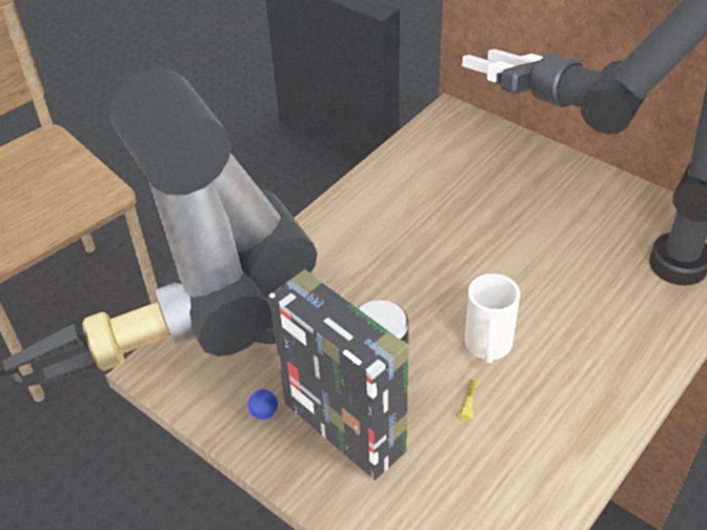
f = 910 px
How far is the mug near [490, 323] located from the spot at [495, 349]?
0.068m

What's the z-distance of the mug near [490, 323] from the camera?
1.177m

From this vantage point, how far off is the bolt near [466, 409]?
1.174m

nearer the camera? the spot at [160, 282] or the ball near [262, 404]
The ball near [262, 404]

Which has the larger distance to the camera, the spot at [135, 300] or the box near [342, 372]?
The spot at [135, 300]

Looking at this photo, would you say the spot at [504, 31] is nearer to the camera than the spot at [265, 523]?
Yes

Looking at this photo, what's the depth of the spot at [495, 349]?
1.232m

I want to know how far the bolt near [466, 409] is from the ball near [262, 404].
0.263m

